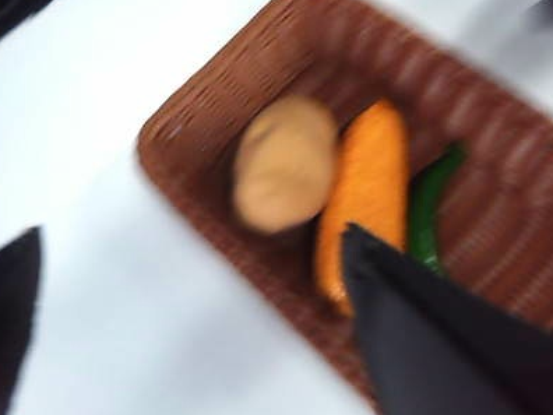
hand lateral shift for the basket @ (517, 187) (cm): right: 20.6
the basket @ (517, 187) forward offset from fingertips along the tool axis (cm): 24.8
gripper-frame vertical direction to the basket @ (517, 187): down
